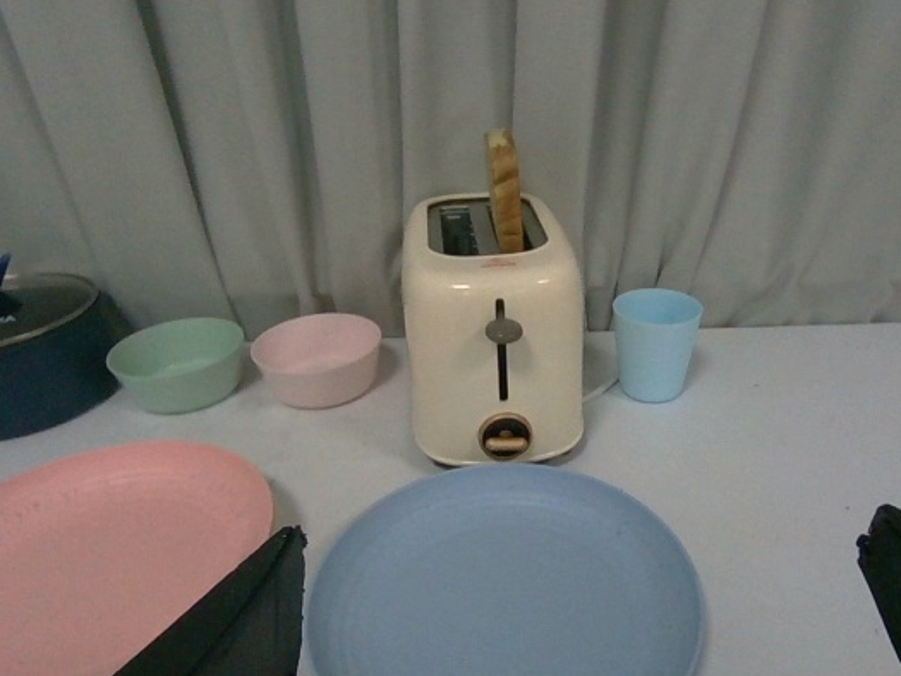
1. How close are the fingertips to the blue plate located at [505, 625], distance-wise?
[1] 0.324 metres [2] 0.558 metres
[1]
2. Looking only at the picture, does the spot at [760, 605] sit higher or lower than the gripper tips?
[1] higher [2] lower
[2]
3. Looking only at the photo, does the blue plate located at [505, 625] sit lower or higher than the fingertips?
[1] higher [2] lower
[2]
